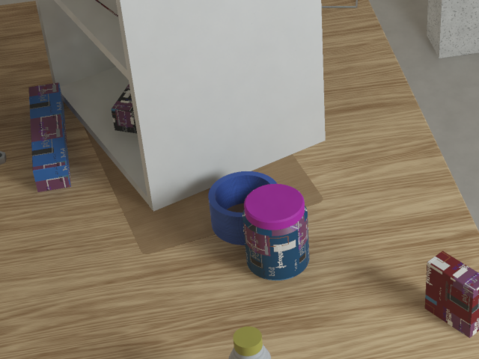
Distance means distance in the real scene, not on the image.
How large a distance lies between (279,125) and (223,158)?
92 millimetres

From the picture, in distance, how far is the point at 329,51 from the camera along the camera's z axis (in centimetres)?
177.0

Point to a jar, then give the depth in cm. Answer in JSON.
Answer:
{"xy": [275, 232], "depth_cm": 131.8}

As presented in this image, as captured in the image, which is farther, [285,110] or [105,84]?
[105,84]

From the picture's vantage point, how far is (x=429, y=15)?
3.019 meters

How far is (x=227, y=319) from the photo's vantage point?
132.6 centimetres

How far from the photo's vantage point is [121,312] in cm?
134.8

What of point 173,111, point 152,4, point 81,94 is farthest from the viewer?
point 81,94

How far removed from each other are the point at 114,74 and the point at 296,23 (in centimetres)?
39.9

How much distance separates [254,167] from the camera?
1544 millimetres

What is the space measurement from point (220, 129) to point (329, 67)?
326 millimetres

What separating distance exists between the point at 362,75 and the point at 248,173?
1.115 feet

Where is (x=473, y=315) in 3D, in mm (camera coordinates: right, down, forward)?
(264, 154, 1255)

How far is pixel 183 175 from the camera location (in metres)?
1.485

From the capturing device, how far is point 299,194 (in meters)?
1.343

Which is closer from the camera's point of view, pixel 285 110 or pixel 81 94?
pixel 285 110

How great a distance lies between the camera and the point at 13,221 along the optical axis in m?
1.498

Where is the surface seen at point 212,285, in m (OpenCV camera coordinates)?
(-0.033, 0.131, 1.373)
